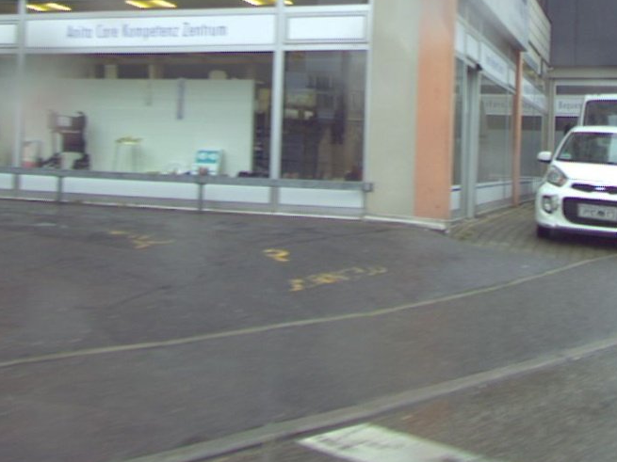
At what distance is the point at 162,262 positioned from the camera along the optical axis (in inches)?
346

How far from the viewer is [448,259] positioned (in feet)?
32.3

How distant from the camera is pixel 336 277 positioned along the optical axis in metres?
8.70

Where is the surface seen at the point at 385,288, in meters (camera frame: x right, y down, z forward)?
(0.69, 0.49, 8.62)

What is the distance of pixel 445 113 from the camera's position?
11225 millimetres

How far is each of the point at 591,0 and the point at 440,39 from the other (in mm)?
14886

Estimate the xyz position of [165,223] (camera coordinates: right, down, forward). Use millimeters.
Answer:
(-1639, -88, 10620)

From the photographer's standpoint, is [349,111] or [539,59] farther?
[539,59]

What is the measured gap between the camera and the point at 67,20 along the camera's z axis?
12963mm

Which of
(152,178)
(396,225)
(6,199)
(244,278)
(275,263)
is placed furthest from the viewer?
(6,199)

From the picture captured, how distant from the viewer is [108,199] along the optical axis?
42.3ft

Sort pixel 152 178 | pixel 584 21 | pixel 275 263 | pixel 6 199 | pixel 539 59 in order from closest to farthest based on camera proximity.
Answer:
pixel 275 263 → pixel 152 178 → pixel 6 199 → pixel 539 59 → pixel 584 21

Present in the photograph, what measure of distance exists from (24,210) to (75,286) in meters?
4.12

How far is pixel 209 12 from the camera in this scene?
12224mm

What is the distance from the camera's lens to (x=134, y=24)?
497 inches

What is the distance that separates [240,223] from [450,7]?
139 inches

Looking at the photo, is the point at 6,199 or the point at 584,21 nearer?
the point at 6,199

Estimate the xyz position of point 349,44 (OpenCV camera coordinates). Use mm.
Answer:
(509, -2255, 11656)

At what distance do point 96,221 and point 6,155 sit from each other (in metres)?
4.38

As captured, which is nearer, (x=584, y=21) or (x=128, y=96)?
(x=128, y=96)

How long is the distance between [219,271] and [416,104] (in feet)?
12.8

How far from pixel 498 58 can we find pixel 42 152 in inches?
297

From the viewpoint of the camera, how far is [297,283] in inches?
331
